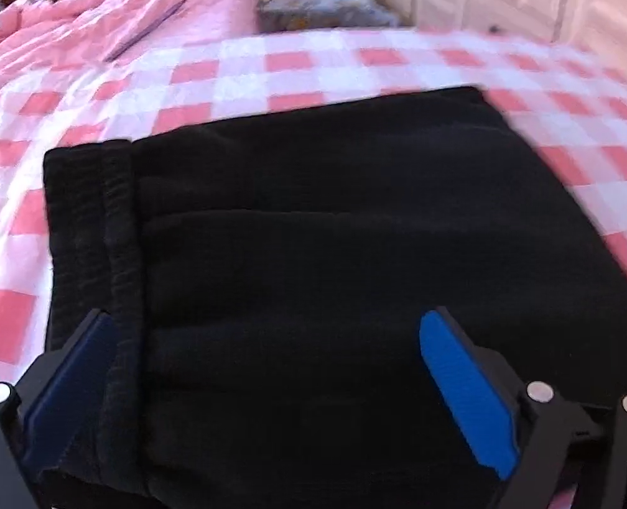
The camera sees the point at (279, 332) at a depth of 0.14 m.
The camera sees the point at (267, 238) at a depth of 0.16 m.
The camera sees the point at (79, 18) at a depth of 0.86 m.
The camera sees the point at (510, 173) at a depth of 0.21 m.
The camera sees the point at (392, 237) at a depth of 0.17 m.
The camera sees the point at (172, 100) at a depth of 0.36 m.
